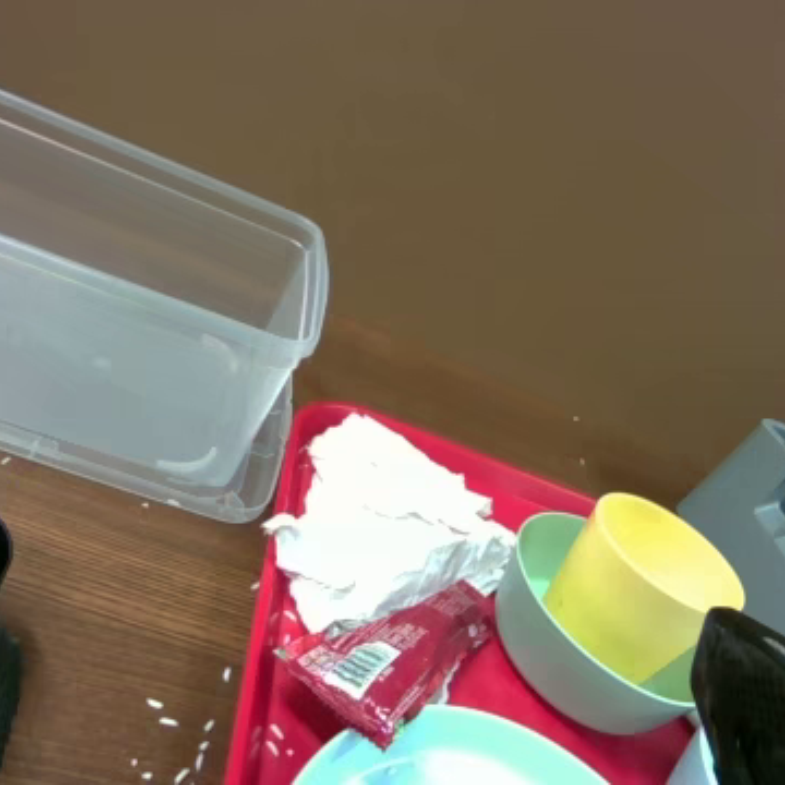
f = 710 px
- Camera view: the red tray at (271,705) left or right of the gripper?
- left
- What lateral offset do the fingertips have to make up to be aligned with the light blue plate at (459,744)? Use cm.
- right 4 cm
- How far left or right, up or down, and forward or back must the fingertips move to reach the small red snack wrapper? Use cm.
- right 1 cm, down 15 cm, forward 13 cm
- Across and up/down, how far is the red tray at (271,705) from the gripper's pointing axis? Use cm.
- left 3 cm, down 16 cm
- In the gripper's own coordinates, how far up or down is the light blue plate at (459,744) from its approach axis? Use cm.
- down 18 cm
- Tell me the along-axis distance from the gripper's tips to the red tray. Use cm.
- about 12 cm
